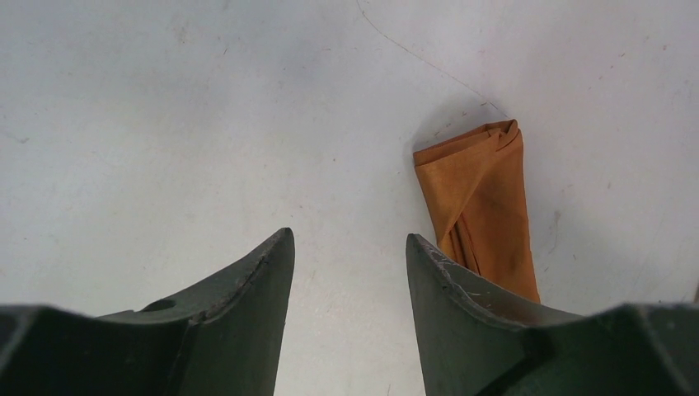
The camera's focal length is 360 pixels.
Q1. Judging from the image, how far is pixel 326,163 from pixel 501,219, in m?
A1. 0.156

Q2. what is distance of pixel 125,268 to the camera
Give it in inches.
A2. 7.9

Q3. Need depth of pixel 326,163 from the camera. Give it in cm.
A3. 23.1

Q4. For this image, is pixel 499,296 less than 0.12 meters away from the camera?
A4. Yes.

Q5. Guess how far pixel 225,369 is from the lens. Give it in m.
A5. 0.072

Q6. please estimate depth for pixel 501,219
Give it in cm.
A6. 29.0

